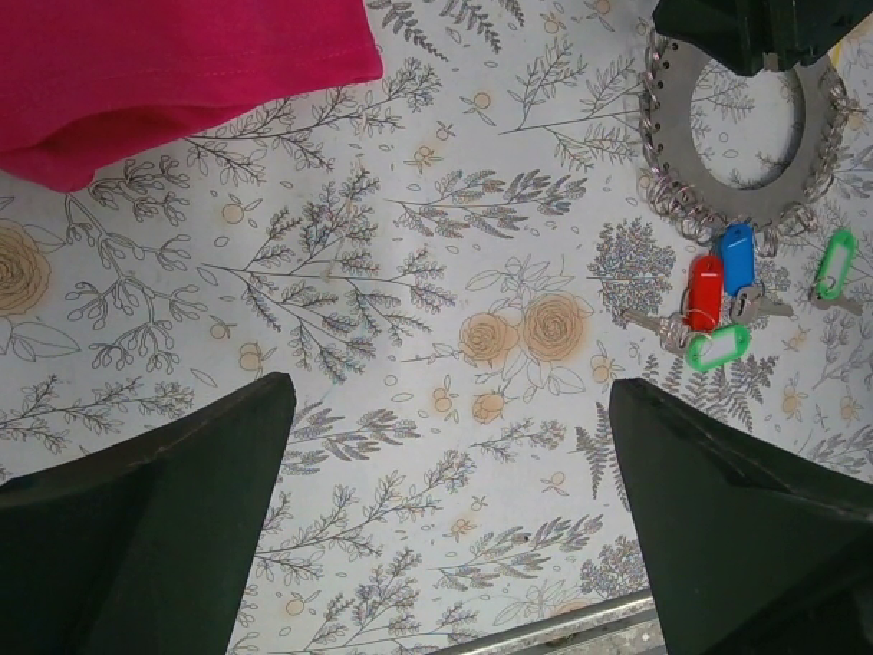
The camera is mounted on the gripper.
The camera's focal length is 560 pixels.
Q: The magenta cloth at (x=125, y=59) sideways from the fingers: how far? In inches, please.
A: left 5in
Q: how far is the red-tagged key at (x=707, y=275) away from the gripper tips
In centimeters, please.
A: 25cm
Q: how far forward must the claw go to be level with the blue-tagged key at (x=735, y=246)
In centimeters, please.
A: 17cm
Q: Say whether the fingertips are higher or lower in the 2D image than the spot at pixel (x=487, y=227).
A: lower
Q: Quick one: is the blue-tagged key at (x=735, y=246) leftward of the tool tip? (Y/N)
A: N
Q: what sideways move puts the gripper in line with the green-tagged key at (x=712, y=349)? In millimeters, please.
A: right 162mm
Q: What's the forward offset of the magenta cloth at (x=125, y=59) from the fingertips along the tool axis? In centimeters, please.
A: 12cm
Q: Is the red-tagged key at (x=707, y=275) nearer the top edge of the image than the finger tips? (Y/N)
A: Y
